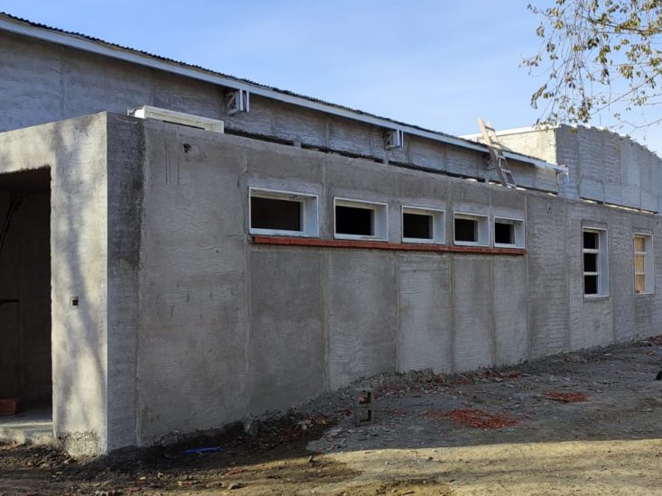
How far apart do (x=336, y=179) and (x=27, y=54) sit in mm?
4374

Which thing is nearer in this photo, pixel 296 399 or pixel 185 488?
pixel 185 488

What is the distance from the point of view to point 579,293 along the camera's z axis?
14526 millimetres

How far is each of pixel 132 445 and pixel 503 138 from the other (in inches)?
544

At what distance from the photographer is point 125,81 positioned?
1098 cm

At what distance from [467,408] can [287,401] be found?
7.82 ft

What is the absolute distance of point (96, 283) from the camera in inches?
280

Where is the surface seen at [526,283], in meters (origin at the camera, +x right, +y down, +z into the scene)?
(3.61, 0.66, 12.91)

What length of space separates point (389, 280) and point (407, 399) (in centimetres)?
169

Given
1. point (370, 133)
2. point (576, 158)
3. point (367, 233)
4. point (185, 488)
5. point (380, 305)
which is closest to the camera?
point (185, 488)

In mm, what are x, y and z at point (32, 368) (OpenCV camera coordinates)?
(-4104, 1673, 10560)

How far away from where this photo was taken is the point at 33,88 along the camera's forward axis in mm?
9993

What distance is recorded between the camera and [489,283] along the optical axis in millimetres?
11984

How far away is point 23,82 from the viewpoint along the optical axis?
989 centimetres

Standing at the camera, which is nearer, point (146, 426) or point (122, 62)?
point (146, 426)

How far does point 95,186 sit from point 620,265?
41.7 feet

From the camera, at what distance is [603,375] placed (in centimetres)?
1206

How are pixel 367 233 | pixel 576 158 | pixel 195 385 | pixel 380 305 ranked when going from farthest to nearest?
pixel 576 158 > pixel 367 233 > pixel 380 305 > pixel 195 385

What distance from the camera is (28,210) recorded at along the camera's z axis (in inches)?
408

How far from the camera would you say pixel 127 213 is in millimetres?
7169

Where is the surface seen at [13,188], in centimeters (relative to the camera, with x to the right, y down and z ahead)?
(-402, -77, 976)

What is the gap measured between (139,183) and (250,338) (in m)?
2.12

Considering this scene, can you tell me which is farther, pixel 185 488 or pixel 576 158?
pixel 576 158
